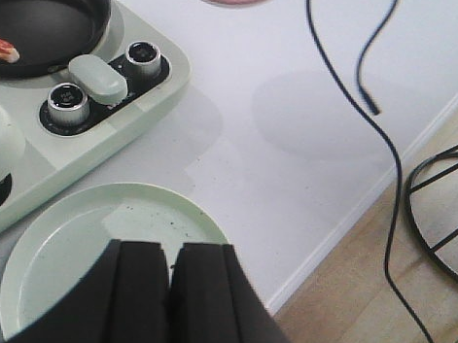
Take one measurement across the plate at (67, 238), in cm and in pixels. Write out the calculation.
Physical span ≈ 16.5 cm
Opposite edges: (1, 283), (189, 201)
Span in pixels = √((189 − 1)² + (283 − 201)²) = 205 px
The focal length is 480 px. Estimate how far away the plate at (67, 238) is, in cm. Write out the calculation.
Distance from the camera = focal length × physical span ÷ span in pixels = 480 × 16.5 ÷ 205 = 38.6 cm
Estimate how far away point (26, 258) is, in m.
0.385
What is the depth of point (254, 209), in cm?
44.0
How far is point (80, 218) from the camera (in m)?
0.416
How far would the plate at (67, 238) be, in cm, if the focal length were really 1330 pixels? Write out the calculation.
Distance from the camera = focal length × physical span ÷ span in pixels = 1330 × 16.5 ÷ 205 = 107.0 cm
